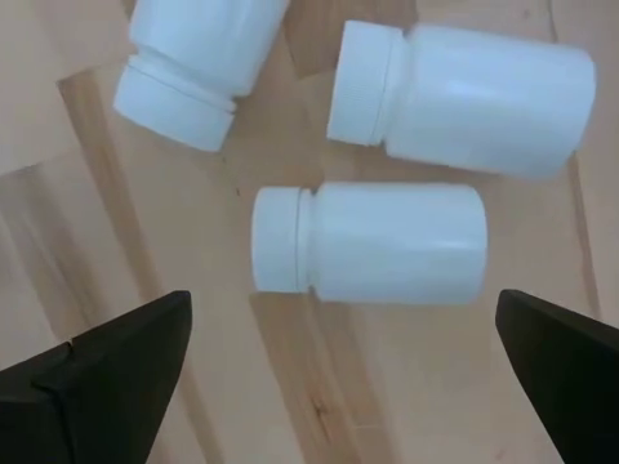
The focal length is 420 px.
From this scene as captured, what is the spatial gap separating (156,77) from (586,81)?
11.8cm

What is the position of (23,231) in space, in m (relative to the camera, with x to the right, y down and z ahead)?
(-0.117, 0.000, 0.169)

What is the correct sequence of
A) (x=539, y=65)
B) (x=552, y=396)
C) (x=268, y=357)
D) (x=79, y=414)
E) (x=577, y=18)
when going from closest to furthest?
(x=79, y=414) < (x=552, y=396) < (x=539, y=65) < (x=577, y=18) < (x=268, y=357)

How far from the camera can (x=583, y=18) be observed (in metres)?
0.142

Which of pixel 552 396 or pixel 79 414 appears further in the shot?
pixel 552 396

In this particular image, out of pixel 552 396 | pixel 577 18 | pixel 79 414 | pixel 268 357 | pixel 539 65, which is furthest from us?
pixel 268 357

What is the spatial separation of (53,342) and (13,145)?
84 millimetres

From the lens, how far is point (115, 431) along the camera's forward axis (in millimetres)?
73

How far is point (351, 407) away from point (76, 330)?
0.122 m

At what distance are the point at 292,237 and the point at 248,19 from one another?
6.4 cm

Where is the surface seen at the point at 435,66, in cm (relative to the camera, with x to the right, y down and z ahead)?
(3.4, -4.5, 11.4)

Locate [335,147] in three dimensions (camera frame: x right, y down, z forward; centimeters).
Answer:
(1.0, -3.1, 15.5)

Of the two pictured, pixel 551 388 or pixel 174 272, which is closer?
pixel 551 388

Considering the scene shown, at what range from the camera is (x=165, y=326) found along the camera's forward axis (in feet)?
0.297

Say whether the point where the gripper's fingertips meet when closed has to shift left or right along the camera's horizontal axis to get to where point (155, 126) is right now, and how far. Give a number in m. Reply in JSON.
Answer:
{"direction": "left", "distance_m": 0.055}

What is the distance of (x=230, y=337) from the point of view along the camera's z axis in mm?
174

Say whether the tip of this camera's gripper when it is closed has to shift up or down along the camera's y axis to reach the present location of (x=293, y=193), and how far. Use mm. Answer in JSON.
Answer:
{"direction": "up", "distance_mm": 31}

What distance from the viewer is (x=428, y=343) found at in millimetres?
170

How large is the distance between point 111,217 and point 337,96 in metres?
0.104

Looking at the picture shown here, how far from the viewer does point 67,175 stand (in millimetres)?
163

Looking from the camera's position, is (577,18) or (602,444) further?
(577,18)

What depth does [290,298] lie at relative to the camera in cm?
16.9

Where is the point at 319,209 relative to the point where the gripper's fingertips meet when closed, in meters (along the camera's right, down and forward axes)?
(-0.007, -0.026, 0.018)

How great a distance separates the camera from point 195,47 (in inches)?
4.60

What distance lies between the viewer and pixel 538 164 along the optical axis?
0.397 feet

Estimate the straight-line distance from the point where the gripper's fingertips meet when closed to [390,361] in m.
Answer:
0.076
